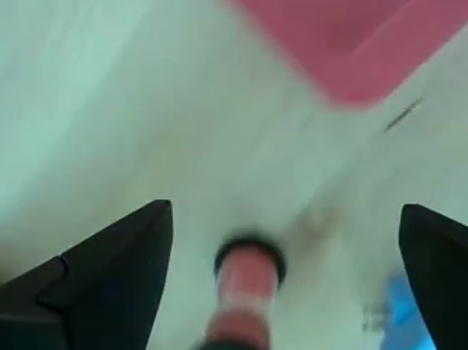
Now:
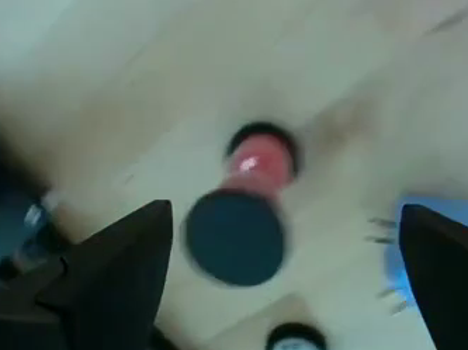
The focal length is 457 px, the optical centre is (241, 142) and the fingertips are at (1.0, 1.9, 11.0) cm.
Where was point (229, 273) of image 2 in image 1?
out of view
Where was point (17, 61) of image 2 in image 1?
[4, 212]
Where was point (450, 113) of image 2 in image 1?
[415, 195]
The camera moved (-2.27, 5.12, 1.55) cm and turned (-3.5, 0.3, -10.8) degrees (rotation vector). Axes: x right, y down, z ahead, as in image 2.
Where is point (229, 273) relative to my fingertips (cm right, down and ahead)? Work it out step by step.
Match in image 1: out of view, so can't triangulate
Depth ≈ 19.3 cm
Right of the camera = (x - centre x) * depth / focal length = (229 - 241) * 19.3 / 457 = -0.5 cm
Down from the camera = (y - centre y) * depth / focal length = (273 - 142) * 19.3 / 457 = 5.5 cm
From the fingertips = (right, down, depth) - fingertips = (-0.5, 5.5, 19.3) - (1.0, 1.9, 11.0) = (-1.5, 3.6, 8.3) cm
Would the fingertips close on that exact spot? no
